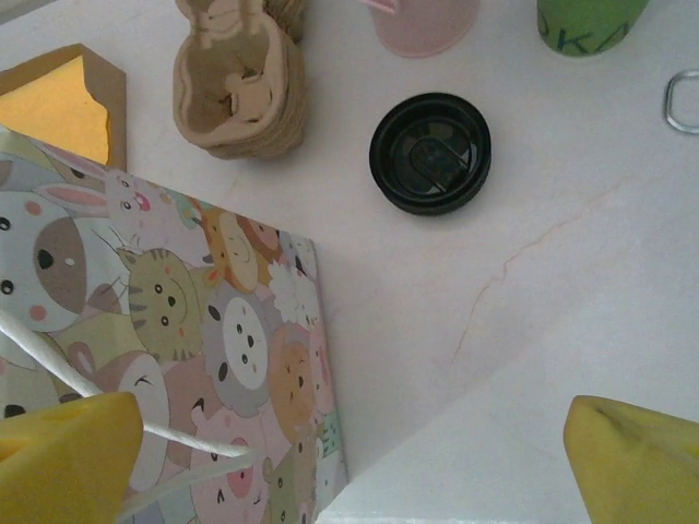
Relative to the camera, the spot at (x=468, y=258) sits at a depth of 338 mm.
Seen from the camera, the pink cup near (x=421, y=22) lies at a depth of 328 mm.
Measured from the camera, the spot at (x=358, y=442) is 347 mm away.
The spot at (x=504, y=322) is at a depth of 323 mm.
